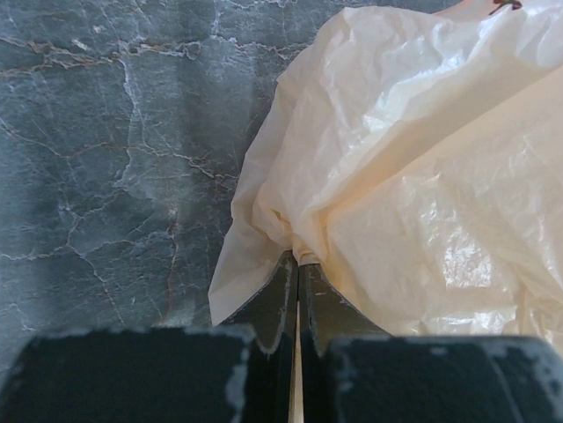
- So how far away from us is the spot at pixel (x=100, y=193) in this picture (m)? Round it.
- 0.12 m
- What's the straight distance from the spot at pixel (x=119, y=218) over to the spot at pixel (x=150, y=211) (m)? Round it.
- 0.01 m
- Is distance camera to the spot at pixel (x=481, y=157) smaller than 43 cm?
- yes
